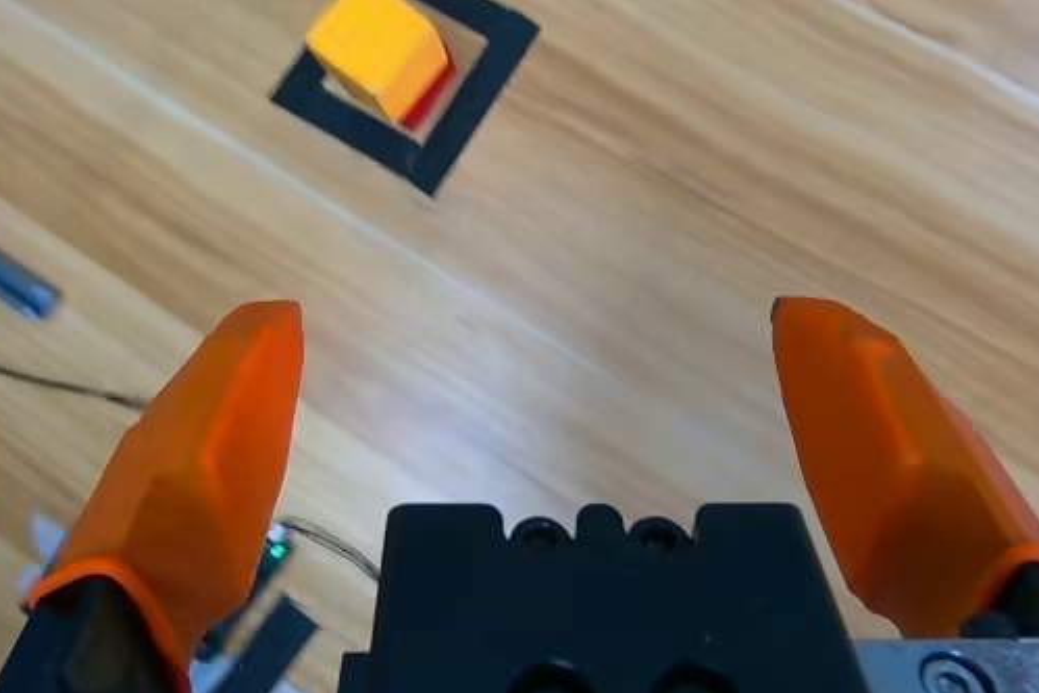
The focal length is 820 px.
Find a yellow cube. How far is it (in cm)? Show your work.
Position in the image: (373, 40)
Edges: (331, 5), (429, 89)
Apparent span = √((429 - 331)² + (89 - 5)²) = 129 px
Real span ≈ 5.5 cm
Distance from the camera = focal length × real span / apparent span = 820 × 5.5 / 129 = 35.0 cm
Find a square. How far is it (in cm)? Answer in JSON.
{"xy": [425, 161], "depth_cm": 40.8}
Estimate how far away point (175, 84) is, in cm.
42.5
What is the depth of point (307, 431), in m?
0.401
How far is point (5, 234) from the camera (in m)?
0.425
